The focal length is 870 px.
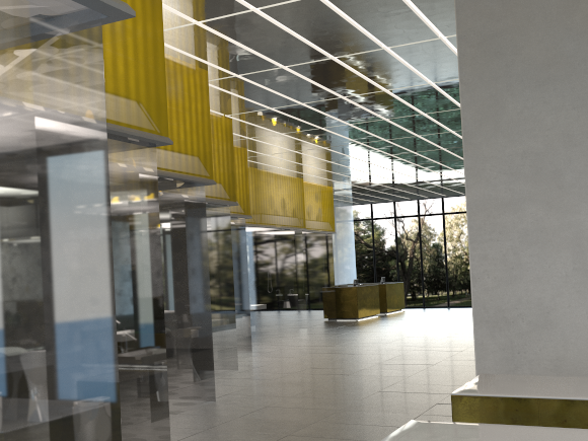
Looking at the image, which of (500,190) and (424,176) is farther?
(424,176)

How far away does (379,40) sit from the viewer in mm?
15120

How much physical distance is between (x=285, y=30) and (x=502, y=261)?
506cm

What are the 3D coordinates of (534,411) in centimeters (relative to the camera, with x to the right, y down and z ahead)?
(184, 154, 778)

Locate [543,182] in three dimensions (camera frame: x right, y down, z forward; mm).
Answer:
(2611, -391, 10847)

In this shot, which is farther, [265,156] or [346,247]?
[346,247]

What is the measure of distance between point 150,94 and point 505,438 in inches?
236

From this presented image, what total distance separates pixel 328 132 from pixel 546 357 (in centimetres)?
1430

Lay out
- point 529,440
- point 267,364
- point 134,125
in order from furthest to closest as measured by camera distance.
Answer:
point 267,364
point 134,125
point 529,440

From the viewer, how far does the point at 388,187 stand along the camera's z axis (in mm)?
42534

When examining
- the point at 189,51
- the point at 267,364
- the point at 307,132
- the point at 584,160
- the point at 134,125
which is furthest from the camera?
the point at 307,132

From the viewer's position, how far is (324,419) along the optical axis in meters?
13.7

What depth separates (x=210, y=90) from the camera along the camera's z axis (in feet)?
57.8

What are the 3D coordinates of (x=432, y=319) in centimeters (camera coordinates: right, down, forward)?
(549, 422, 3962)

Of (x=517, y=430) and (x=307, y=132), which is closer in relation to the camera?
(x=517, y=430)

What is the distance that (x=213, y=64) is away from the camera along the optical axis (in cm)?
1566

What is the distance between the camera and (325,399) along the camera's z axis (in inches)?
619

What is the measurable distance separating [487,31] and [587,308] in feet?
10.7

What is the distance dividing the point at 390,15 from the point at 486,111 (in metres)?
3.29

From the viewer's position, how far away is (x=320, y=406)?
15.0 meters

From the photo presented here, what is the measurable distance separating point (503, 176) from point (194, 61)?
20.0ft

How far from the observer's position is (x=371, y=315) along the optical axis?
142ft

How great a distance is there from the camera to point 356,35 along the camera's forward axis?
1468 cm
